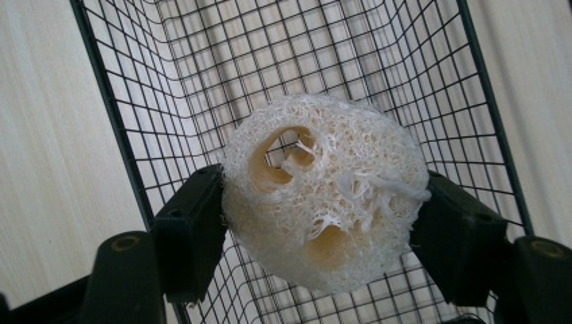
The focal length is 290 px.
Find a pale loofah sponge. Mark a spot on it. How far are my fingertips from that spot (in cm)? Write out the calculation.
Where the fingertips would meet: pixel (308, 178), depth ≈ 11.2 cm
Pale loofah sponge: pixel (320, 212), depth ≈ 7.4 cm
Ahead = object depth - fingertip depth = 7.4 - 11.2 = -3.8 cm
Right of the fingertips ≈ 0.0 cm
Down from the fingertips ≈ 0.6 cm
Total distance = sqrt(ahead^2 + right^2 + down^2) = sqrt((-3.8)^2 + 0.0^2 + 0.6^2) = 3.8 cm
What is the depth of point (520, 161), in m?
0.19
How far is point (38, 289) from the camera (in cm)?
21.0
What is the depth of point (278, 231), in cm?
7.7
